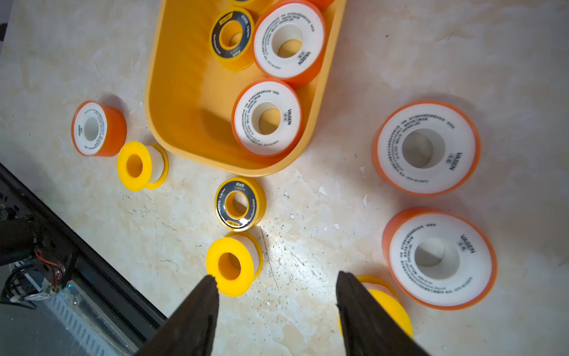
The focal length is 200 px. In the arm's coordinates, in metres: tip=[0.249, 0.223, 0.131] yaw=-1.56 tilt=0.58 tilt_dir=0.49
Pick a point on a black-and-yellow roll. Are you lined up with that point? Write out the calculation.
Black-and-yellow roll: at (238, 220)
Spot straight below the gripper: (312, 229)
Gap right in the image ≈ -0.078 m
Gap up in the image ≈ 0.008 m
Image right, in the arm's axes = (cos(yaw), sin(yaw)) = (cos(-1.56), sin(-1.56)) = (0.011, -1.000)
Image up, in the arm's axes = (-sin(yaw), cos(yaw)) = (1.000, 0.011)
Move = gap right × image right + gap up × image up = -0.078 × (0.011, -1.000) + 0.008 × (1.000, 0.011) = (0.007, 0.078) m
New position = tip + move = (0.249, 0.223) + (0.007, 0.078) = (0.256, 0.301) m
Distance to move = √(0.007² + 0.078²) = 0.078 m
Lined up (within 0.02 m)? 0.078 ≥ 0.02, so no
